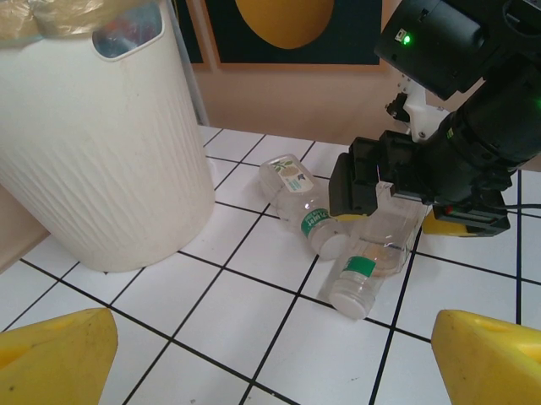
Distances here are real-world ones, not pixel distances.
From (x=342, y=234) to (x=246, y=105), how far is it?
1.414 feet

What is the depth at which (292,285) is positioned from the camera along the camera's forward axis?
37.3 cm

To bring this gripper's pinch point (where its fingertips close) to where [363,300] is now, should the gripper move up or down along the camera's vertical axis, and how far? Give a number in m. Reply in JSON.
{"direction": "down", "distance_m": 0.057}

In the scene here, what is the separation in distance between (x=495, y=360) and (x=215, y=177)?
20.05 inches

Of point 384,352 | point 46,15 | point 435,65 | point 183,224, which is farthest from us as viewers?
point 183,224

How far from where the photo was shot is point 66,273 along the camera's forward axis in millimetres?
443

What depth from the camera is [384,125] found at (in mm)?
581

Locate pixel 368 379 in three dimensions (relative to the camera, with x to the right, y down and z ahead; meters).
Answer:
(0.086, 0.152, 0.288)

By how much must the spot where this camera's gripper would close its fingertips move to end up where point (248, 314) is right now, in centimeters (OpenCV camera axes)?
(-2.3, 8.3, 26.1)

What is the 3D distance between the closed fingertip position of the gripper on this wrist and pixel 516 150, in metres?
0.197

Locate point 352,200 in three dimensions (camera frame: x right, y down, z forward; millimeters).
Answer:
(68, -3, 269)

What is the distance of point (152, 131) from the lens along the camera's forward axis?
335mm

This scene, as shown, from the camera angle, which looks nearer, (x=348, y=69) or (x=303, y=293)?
(x=303, y=293)

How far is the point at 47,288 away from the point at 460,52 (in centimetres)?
50.3

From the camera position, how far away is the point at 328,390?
28.7cm

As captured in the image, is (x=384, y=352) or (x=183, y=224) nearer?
(x=384, y=352)

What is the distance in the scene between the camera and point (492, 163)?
0.218 meters

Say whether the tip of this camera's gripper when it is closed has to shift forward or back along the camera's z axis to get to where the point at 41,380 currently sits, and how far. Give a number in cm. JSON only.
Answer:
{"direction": "back", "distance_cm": 2.7}

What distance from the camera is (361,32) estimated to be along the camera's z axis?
50.2cm

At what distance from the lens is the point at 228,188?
0.526 meters

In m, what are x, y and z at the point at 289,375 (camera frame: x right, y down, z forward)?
(0.019, 0.156, 0.301)

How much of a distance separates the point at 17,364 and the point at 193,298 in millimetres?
330

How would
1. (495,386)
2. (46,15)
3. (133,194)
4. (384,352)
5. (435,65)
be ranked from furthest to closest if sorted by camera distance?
(133,194) > (384,352) > (46,15) > (435,65) > (495,386)

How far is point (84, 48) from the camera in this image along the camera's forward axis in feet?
0.853

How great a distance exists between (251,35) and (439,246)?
46.6 centimetres

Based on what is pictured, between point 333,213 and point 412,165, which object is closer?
point 412,165

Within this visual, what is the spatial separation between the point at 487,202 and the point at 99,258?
411mm
